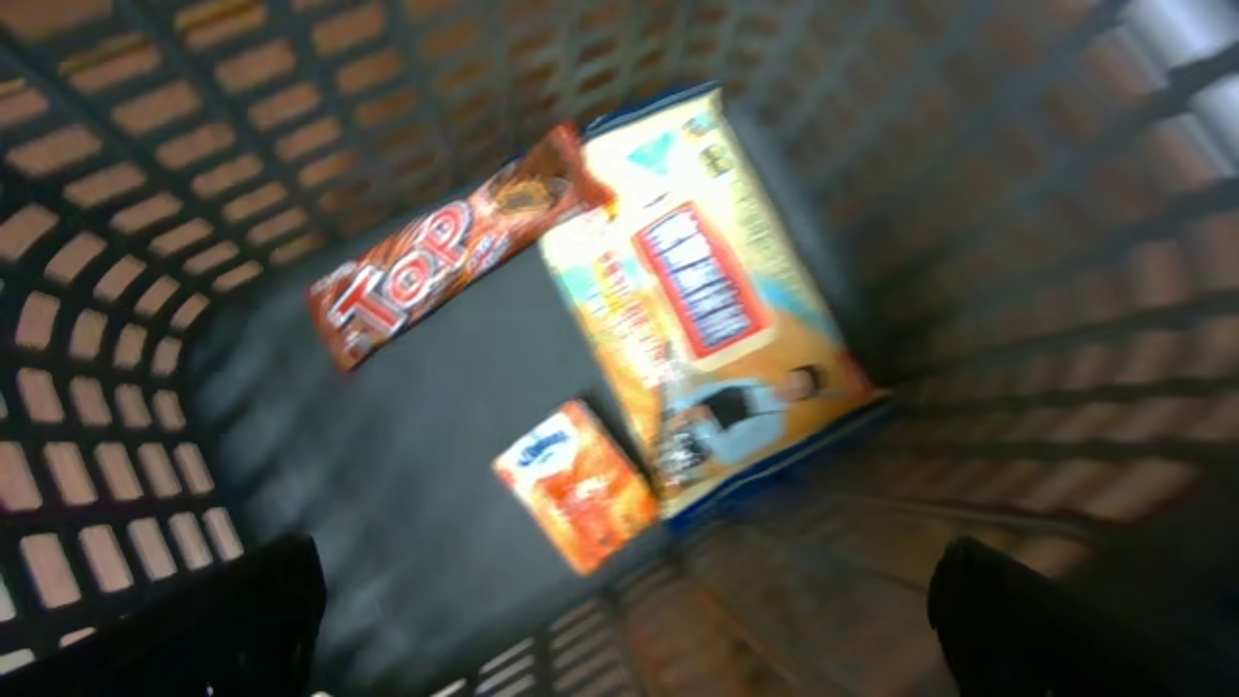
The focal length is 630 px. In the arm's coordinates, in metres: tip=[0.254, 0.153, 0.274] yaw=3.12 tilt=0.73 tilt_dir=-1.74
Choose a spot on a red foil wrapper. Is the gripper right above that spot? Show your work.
Red foil wrapper: at (372, 299)
Going straight down, the gripper lands at: (558, 535)
Error right in the picture ≈ -0.107 m
Error up in the picture ≈ 0.124 m
Picture right, in the arm's axes = (cos(yaw), sin(yaw)) = (cos(3.12), sin(3.12)) = (-1.000, 0.022)
Picture up, in the arm's axes = (-sin(yaw), cos(yaw)) = (-0.022, -1.000)
Move = error right × picture right + error up × picture up = -0.107 × (-1.000, 0.022) + 0.124 × (-0.022, -1.000) = (0.104, -0.126) m
New position = tip + move = (0.254, 0.153) + (0.104, -0.126) = (0.358, 0.027) m
Length of the move = √(0.104² + (-0.126)²) = 0.163 m
Lined up (within 0.02 m)? 0.163 ≥ 0.02, so no
